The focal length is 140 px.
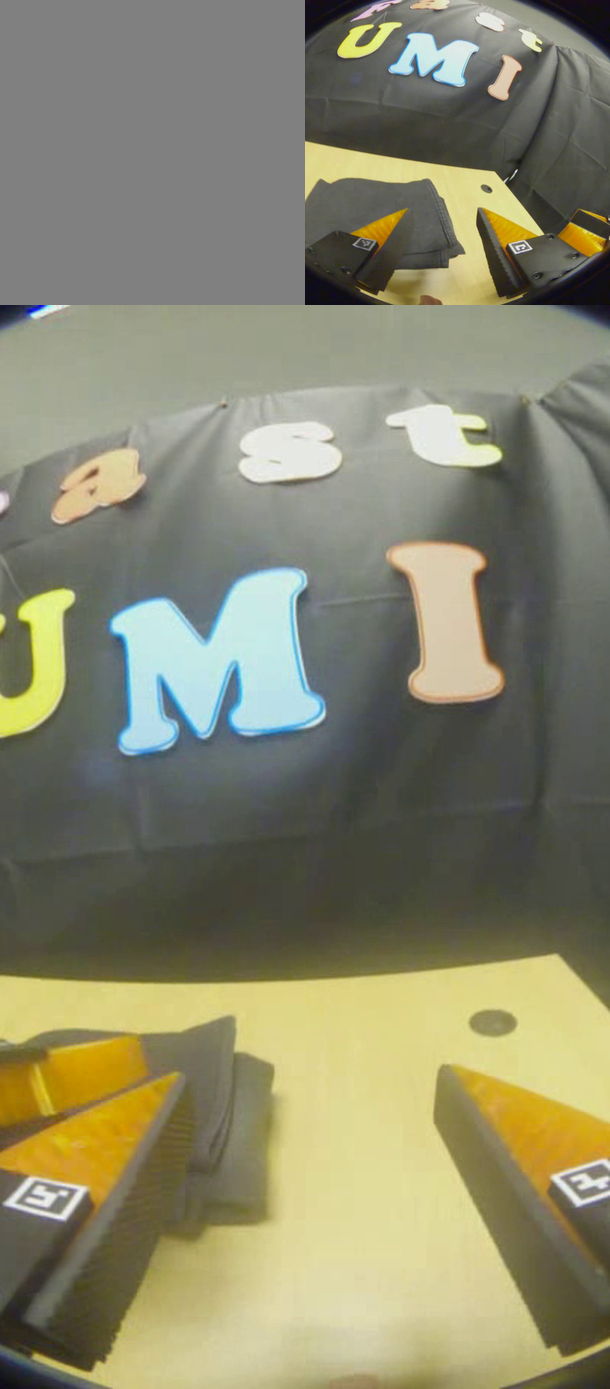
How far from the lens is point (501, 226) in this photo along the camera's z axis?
0.10 m

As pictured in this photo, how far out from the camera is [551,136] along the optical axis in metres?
0.52

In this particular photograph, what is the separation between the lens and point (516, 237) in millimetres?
76

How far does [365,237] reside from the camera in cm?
6.4

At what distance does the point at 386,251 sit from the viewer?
58 millimetres

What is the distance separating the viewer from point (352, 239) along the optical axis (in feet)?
0.16

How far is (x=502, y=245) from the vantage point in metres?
0.07

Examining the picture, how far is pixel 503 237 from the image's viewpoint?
79 millimetres

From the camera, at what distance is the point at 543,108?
0.56 meters
